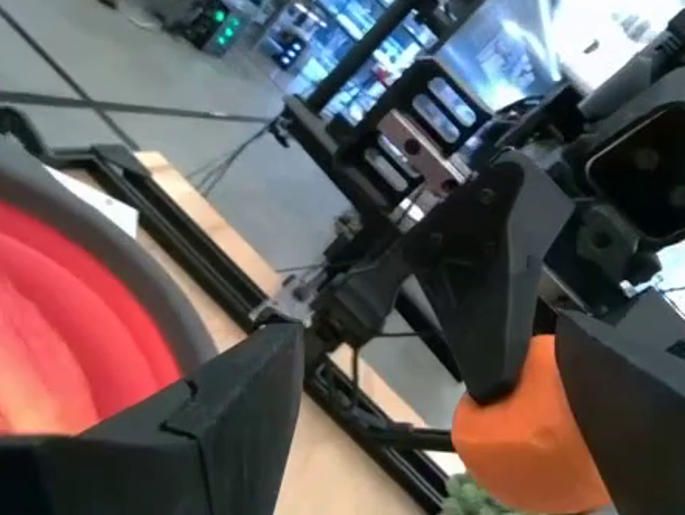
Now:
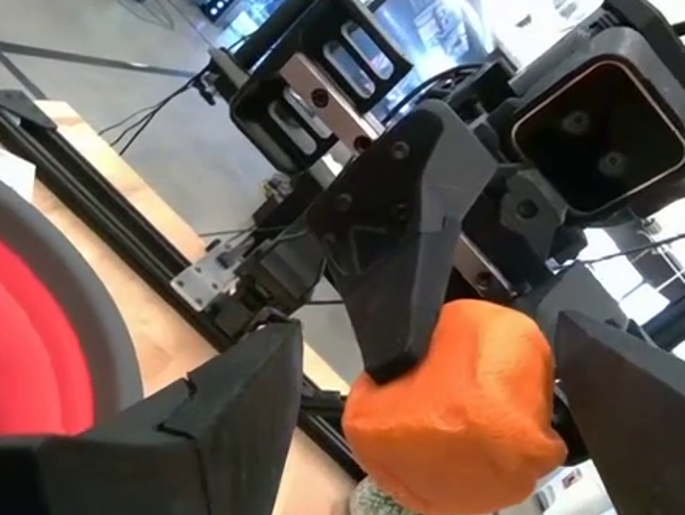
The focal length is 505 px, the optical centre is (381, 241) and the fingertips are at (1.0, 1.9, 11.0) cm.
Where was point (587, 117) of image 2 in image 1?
[657, 154]
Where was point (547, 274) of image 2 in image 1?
[622, 297]
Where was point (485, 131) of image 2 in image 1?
[560, 168]
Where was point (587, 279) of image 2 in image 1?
[660, 302]
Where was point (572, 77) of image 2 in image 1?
[642, 120]
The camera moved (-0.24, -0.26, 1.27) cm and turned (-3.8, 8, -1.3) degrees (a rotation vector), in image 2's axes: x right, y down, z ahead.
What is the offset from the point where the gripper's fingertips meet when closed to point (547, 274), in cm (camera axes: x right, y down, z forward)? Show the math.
In image 1: (622, 297)
Lens distortion: small
With the camera's turn undone = (622, 297) rotated by (3.8, -8, 1.3) degrees = (538, 266)
Shift in x = 538 - 547 = -9 px, too small to triangulate
Estimated depth ~ 17.3 cm
Right of the camera = (x - centre x) * depth / focal length = (547 - 381) * 17.3 / 505 = 5.7 cm
Down from the camera = (y - centre y) * depth / focal length = (274 - 241) * 17.3 / 505 = 1.1 cm
Offset = (right, down, depth) - fingertips = (5.7, 1.1, 17.3) - (1.0, 1.9, 11.0) = (4.7, -0.8, 6.3) cm
Is that point where the fingertips would close? no
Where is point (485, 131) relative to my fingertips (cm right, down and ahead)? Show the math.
In image 1: (560, 168)
Lens distortion: small
With the camera's turn undone = (560, 168) rotated by (3.8, -8, 1.3) degrees = (487, 140)
Shift in y = 140 - 131 = 9 px, too small to triangulate
Estimated depth ~ 17.8 cm
Right of the camera = (x - centre x) * depth / focal length = (485 - 381) * 17.8 / 505 = 3.7 cm
Down from the camera = (y - centre y) * depth / focal length = (131 - 241) * 17.8 / 505 = -3.9 cm
Offset = (right, down, depth) - fingertips = (3.7, -3.9, 17.8) - (1.0, 1.9, 11.0) = (2.7, -5.8, 6.8) cm
Is that point where the fingertips would close? no
